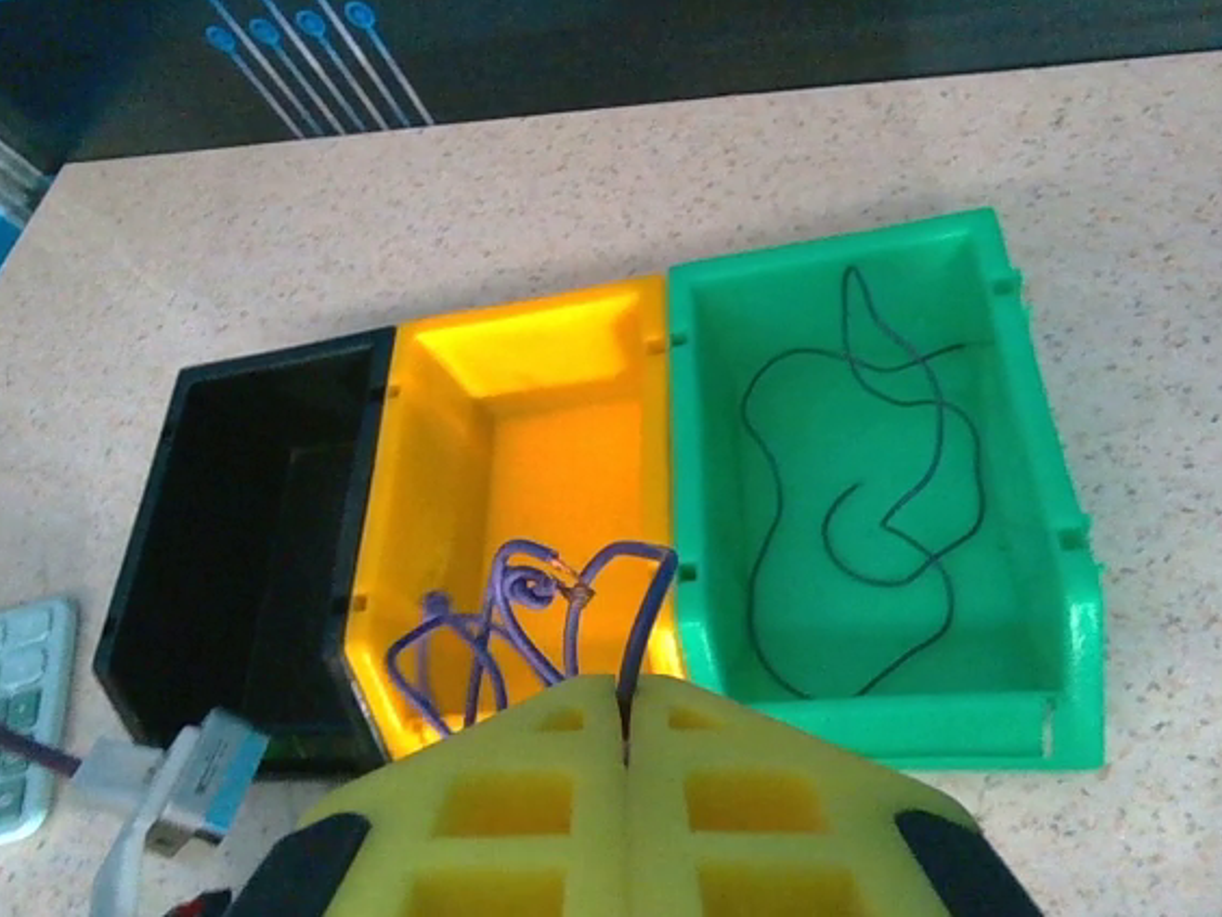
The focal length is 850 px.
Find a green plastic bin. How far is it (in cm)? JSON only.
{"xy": [889, 586], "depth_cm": 32.1}
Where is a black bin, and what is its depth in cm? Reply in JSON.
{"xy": [235, 582], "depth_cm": 40.5}
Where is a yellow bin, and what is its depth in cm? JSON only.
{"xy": [523, 412], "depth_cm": 41.1}
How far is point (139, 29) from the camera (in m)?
0.536
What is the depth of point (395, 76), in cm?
52.2
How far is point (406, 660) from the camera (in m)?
0.320
